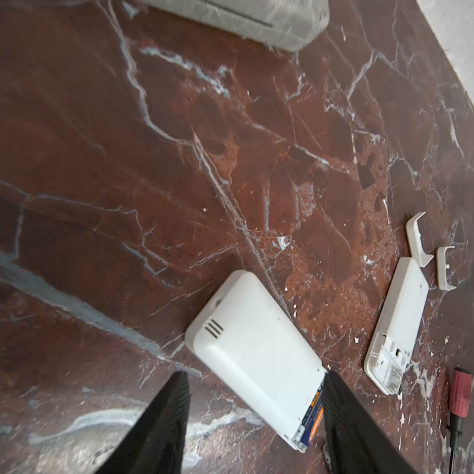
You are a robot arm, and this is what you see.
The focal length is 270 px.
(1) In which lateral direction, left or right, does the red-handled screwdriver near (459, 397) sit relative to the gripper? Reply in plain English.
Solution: Relative to the end effector, the red-handled screwdriver near (459, 397) falls on the right.
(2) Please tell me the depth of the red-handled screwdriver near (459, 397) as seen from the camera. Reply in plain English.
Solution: In camera coordinates, the red-handled screwdriver near (459, 397) has a depth of 14.0 in.
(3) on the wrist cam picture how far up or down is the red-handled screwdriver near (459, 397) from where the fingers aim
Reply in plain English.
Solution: Relative to where the jaws point in the wrist view, the red-handled screwdriver near (459, 397) is 9.9 in down.
